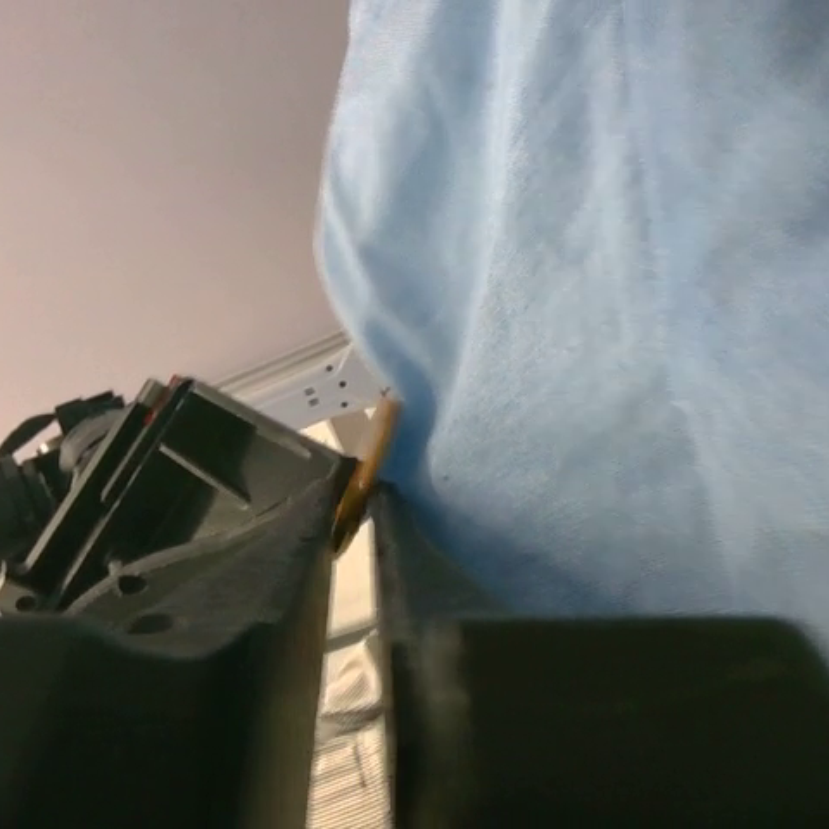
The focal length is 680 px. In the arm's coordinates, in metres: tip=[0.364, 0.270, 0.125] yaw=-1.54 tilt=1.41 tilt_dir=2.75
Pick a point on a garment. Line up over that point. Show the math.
Garment: pixel (617, 240)
Going straight down, the gripper lands at: (369, 488)
Gap right in the image ≈ -0.038 m (as if seen from straight overhead; perspective puts the point's pixel right of the landing spot)
Gap up in the image ≈ 0.018 m
Image right, in the arm's axes = (cos(yaw), sin(yaw)) = (cos(-1.54), sin(-1.54)) = (0.031, -1.000)
Image up, in the arm's axes = (-sin(yaw), cos(yaw)) = (1.000, 0.031)
Move = gap right * image right + gap up * image up = -0.038 * (0.031, -1.000) + 0.018 * (1.000, 0.031) = (0.017, 0.039) m
New position = tip + move = (0.364, 0.270) + (0.017, 0.039) = (0.381, 0.309) m
Length of the move = sqrt(0.017^2 + 0.039^2) = 0.043 m
Lined up already (within 0.02 m)? 0.043 >= 0.02, so no
